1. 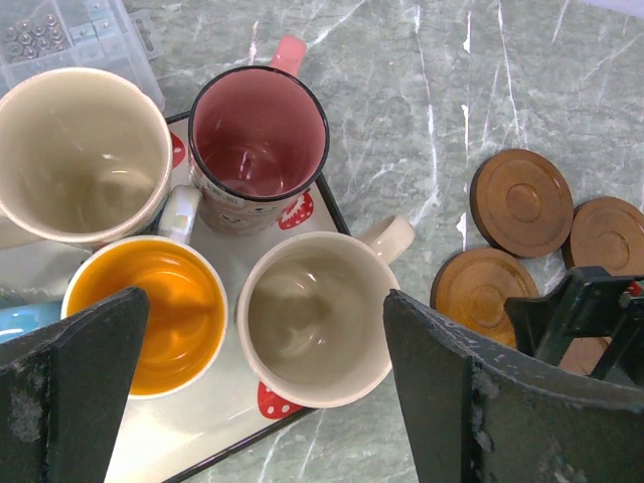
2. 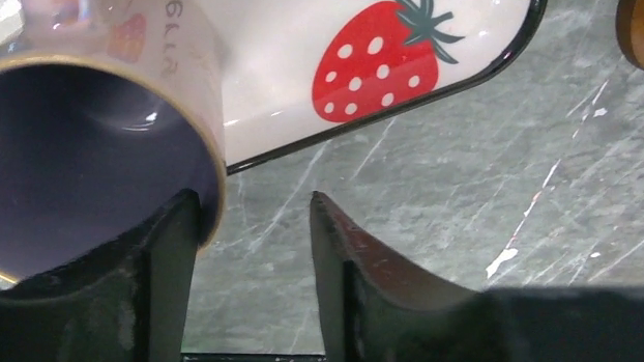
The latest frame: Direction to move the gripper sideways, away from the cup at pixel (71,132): right.
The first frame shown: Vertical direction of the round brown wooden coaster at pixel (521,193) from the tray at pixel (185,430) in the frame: up
